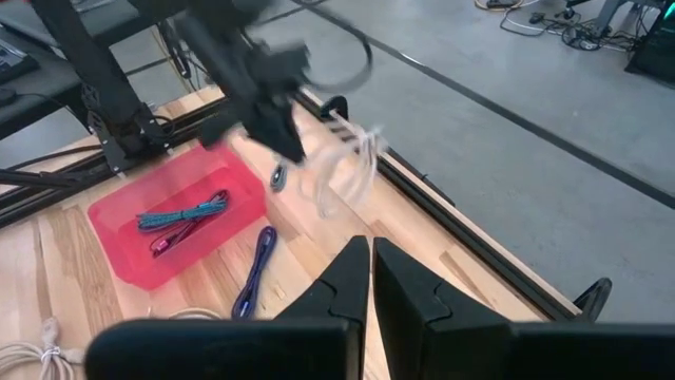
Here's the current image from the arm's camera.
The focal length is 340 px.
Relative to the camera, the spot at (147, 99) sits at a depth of 257.9 cm.
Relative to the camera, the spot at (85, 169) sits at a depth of 72.1 cm.
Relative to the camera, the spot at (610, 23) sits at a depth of 260.4 cm.
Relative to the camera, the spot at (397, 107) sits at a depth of 226.5 cm.
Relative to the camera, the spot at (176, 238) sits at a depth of 59.5 cm.
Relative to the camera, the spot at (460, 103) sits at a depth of 222.9 cm.
